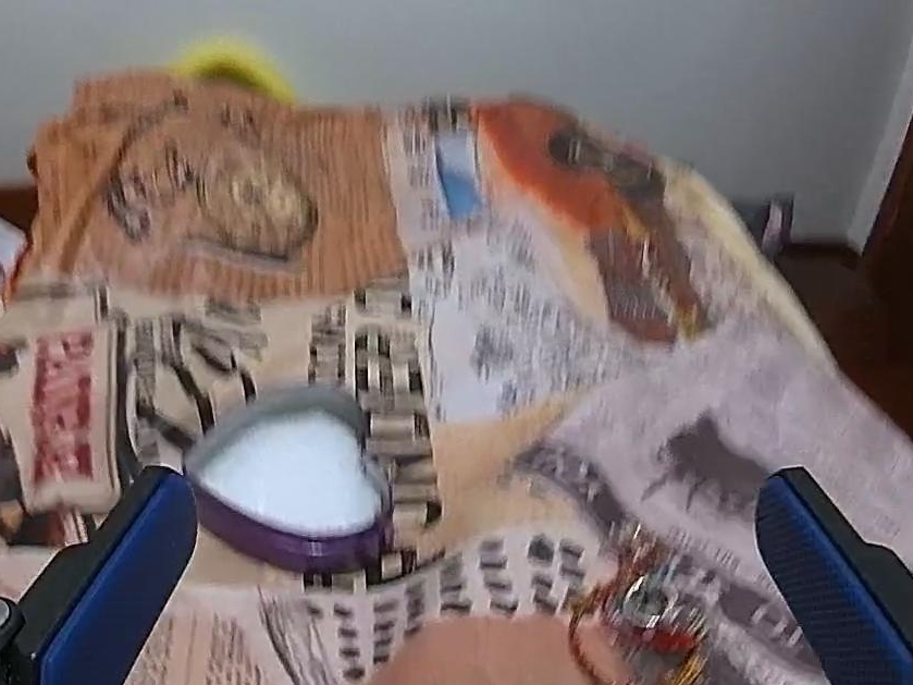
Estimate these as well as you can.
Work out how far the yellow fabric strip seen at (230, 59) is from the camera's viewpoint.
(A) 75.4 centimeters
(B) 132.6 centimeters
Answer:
(B)
